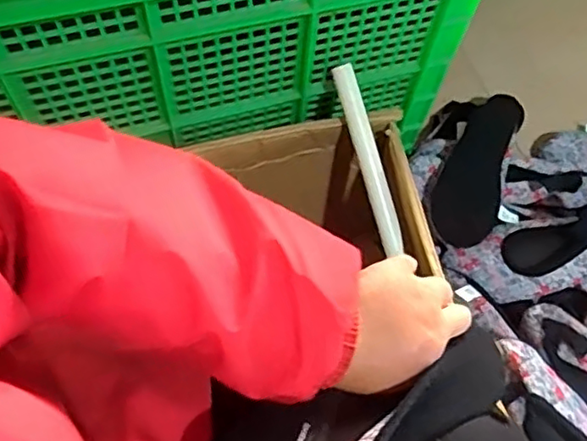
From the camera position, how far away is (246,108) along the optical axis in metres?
0.713

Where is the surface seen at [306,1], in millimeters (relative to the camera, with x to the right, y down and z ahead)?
(12, -211, 582)

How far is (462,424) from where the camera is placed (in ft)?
1.391

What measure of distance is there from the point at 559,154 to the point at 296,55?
1.838 feet

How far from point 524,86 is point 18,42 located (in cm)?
103.6

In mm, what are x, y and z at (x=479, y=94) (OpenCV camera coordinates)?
(335, -228, 1113)

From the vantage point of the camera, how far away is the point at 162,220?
35.7cm

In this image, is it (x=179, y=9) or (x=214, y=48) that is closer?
(x=179, y=9)

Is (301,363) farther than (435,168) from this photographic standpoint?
No

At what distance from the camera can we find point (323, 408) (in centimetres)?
41.3

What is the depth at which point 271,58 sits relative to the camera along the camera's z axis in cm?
65.5

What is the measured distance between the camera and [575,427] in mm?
645

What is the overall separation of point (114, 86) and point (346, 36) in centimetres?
25.3

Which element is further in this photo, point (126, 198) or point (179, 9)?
point (179, 9)

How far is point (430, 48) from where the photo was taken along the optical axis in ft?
2.352

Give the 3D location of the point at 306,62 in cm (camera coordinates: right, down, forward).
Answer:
(1.4, -17.6, 67.9)

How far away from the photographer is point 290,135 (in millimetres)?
704

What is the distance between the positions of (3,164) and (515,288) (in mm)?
675

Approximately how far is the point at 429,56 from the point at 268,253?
45.4cm

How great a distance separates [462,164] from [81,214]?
666 mm

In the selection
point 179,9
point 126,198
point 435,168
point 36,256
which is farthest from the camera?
point 435,168

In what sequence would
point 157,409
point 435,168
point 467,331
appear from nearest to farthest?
point 157,409 → point 467,331 → point 435,168

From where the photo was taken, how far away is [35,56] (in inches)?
21.47
